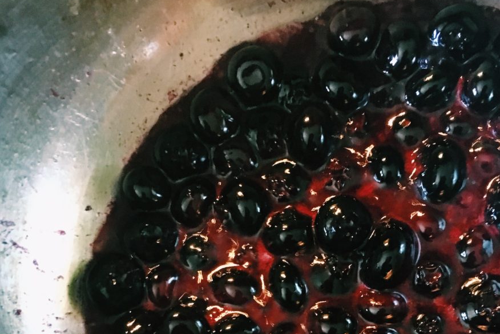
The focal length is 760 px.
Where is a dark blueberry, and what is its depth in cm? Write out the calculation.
Position in the image: (389, 255)
Edges: (373, 288), (404, 223)
Size in pixels = √((404 - 373)² + (288 - 223)²) = 72 px
True size ≈ 1.5 cm
Depth = focal length · true size / size in pixels = 760 · 1.5 / 72 = 15.8 cm
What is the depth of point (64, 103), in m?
0.177
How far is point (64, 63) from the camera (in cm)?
17.4
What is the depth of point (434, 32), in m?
0.165
